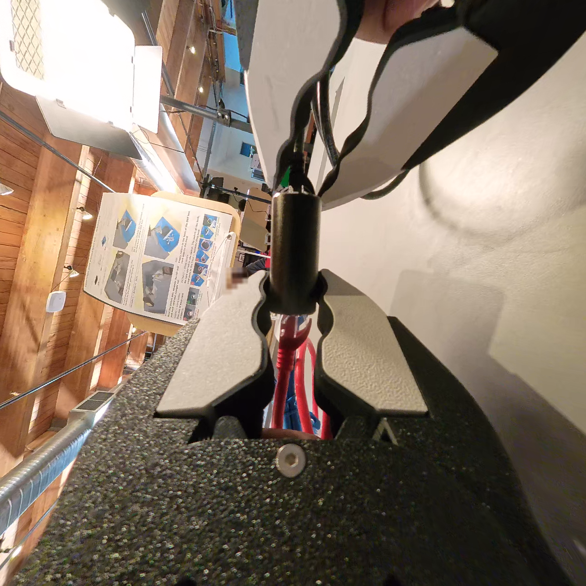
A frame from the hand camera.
Estimate the distance from the camera to point [41, 159]. In inches, please.

108.1 inches

What's the depth to point [15, 338] in inches?

110.1 inches

Camera-to-point [529, 12] range in inches?

2.4 inches

depth from camera for point [143, 516]
In inches, please.

1.7 inches

Guess how far point [414, 461] is from the lens. In inches, please.

2.0 inches

At what distance from the camera does point [159, 298] appear in inches?

23.3 inches

